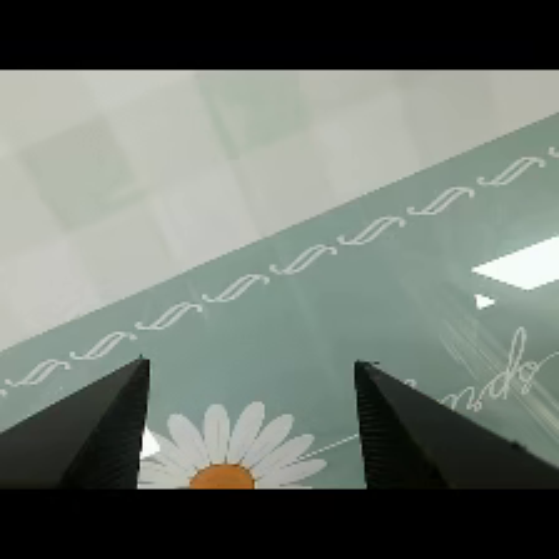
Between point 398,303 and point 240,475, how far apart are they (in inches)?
5.10

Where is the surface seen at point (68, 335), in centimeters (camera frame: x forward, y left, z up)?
(28.3, 9.1, -2.2)

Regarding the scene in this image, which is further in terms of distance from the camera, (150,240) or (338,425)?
(338,425)

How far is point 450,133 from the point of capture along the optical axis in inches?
10.52

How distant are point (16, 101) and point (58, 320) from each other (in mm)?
99

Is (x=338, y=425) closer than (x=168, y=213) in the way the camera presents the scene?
No

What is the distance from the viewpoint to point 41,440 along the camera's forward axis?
0.261 feet

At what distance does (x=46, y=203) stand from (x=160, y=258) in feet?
0.178

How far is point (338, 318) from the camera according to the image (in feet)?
0.987

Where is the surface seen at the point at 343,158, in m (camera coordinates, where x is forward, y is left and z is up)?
(0.265, -0.037, 0.058)

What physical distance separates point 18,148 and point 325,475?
0.236 meters

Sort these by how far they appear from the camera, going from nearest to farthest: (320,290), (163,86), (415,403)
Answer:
(415,403) < (163,86) < (320,290)

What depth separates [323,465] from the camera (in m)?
0.341

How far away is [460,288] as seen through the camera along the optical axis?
304 mm

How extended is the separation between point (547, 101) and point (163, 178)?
174mm

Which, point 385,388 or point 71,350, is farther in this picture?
point 71,350

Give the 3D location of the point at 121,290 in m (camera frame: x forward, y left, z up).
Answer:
(0.277, 0.064, -0.001)

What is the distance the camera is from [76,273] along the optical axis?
270mm

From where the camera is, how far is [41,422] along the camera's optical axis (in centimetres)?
8.5

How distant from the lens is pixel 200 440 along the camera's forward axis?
321 mm

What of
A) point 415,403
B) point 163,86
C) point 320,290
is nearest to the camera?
point 415,403

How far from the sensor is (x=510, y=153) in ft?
0.904
